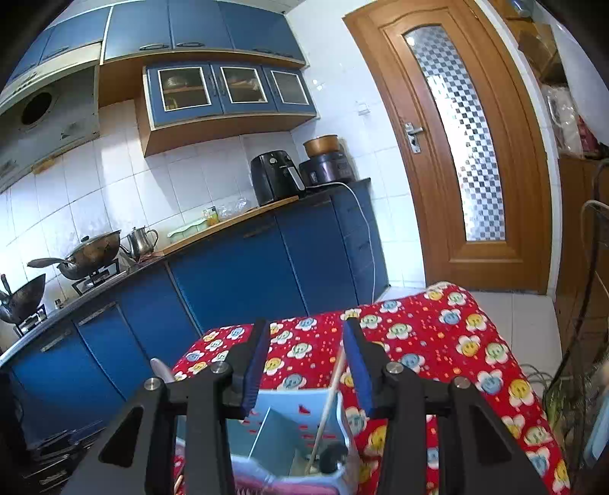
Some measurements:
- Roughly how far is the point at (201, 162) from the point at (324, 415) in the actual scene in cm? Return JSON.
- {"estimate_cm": 140.1}
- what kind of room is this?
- it's a kitchen with stoves, cabinets and a table.
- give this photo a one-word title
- kitchen
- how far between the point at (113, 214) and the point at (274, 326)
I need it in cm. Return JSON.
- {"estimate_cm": 105.1}
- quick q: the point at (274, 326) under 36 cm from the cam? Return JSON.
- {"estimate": false}
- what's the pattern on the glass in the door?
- small checkered squares
